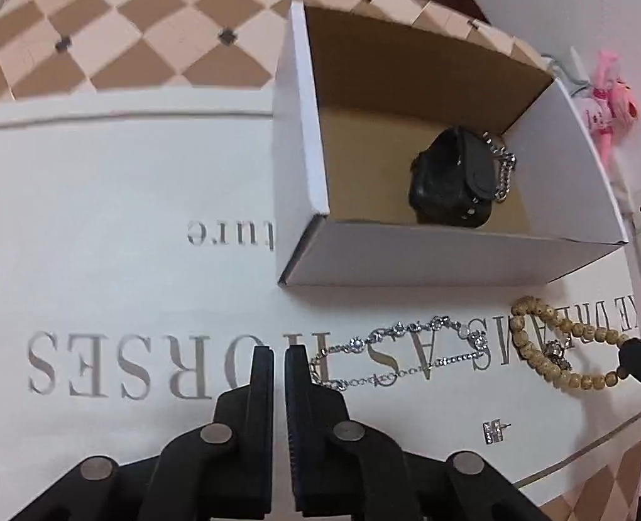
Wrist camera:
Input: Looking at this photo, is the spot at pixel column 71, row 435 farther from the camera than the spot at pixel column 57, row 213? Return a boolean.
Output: false
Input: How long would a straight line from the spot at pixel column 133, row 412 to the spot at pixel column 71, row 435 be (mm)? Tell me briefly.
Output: About 32 millimeters apart.
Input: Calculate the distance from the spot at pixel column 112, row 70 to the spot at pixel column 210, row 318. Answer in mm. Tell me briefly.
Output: I get 173 millimeters.
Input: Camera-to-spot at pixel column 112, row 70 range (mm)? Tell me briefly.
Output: Around 199 millimeters.
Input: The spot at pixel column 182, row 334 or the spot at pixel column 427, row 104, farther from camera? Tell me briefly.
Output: The spot at pixel column 427, row 104, by depth.
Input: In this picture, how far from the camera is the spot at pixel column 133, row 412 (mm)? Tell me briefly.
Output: 143 millimeters or so.
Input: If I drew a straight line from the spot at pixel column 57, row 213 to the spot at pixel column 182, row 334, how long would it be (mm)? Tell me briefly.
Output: approx 91 millimeters
